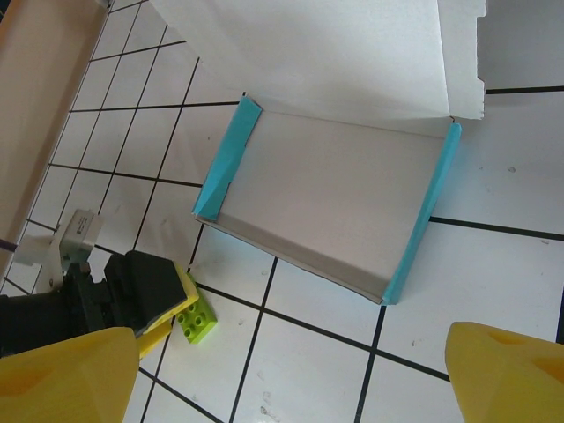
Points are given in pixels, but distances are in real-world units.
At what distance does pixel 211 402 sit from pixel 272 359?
0.238 ft

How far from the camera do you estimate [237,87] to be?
1.117ft

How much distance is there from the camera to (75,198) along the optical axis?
0.518m

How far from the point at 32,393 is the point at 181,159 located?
0.373 meters

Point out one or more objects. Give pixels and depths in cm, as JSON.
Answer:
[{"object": "paper box", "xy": [335, 194], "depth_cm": 29.3}, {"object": "wooden wall", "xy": [35, 88], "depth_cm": 64.4}]

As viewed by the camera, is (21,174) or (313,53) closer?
(313,53)

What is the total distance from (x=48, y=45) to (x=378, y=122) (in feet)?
2.243

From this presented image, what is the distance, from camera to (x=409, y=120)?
25.9cm

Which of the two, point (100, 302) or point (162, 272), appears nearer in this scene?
point (100, 302)

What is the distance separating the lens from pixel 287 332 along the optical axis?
0.282 m

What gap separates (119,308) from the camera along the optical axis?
0.780 feet

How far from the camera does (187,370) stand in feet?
1.061

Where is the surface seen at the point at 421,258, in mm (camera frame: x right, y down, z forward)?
(98, 31, 244)

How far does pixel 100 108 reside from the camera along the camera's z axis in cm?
55.4

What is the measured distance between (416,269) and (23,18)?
777 millimetres

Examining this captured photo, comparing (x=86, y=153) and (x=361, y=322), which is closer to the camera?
(x=361, y=322)

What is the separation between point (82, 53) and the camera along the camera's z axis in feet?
2.291

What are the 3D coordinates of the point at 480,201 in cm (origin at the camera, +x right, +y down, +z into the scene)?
(13.5, -0.9, 23.4)
